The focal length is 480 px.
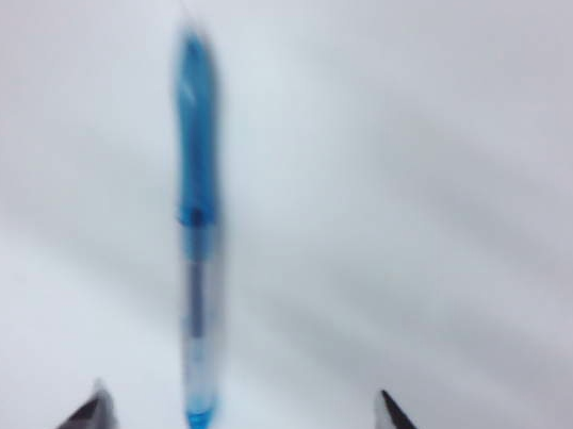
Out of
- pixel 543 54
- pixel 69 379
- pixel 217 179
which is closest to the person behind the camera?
pixel 543 54

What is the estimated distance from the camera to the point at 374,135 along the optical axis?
13.7cm

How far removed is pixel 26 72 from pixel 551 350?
184mm

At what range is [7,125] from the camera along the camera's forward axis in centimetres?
16.1

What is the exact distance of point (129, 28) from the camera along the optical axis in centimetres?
14.0

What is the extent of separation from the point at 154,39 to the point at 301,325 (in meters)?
0.101

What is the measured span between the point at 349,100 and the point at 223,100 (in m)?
0.037

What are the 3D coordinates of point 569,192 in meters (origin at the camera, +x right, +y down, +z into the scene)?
(0.077, -0.006, 0.132)

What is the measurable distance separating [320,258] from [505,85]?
7.2 cm

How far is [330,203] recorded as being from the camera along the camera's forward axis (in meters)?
0.147

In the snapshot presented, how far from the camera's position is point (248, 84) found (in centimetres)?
13.9

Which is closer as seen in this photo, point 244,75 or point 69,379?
point 244,75

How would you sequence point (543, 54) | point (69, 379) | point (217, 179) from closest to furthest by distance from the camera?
point (543, 54), point (217, 179), point (69, 379)

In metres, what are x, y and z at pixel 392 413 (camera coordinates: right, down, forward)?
(0.019, 0.036, 0.088)

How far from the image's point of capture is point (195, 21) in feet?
0.445

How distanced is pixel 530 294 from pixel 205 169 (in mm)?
105

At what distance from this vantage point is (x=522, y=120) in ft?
0.418

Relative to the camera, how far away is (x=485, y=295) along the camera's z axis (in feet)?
0.483

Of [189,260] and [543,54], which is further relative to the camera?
[189,260]

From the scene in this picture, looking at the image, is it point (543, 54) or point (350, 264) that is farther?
point (350, 264)

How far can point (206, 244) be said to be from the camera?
15.9 cm

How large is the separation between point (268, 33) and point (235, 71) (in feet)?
0.047

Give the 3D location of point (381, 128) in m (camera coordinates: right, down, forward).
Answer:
(0.027, -0.024, 0.136)
